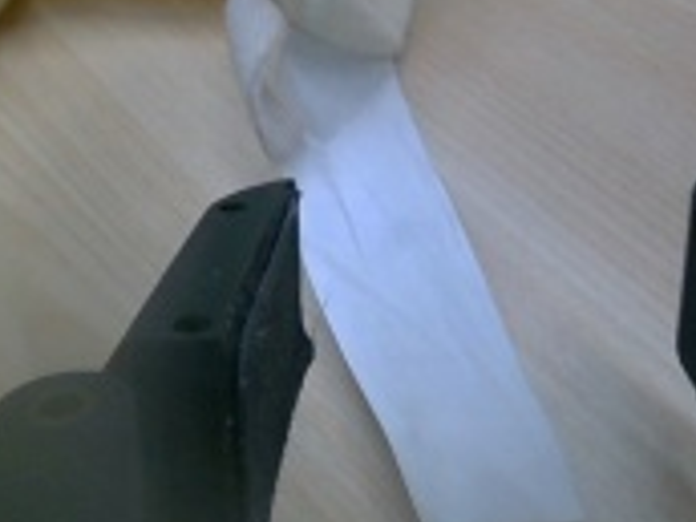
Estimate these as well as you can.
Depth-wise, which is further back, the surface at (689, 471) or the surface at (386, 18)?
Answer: The surface at (386, 18).
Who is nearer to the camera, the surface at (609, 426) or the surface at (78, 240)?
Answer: The surface at (609, 426).
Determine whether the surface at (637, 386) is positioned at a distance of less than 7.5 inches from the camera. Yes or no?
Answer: Yes.
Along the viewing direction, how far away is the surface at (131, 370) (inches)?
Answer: ~3 inches.
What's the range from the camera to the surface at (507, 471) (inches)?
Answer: ~5 inches.
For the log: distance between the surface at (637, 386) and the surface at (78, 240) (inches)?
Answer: ~4 inches.
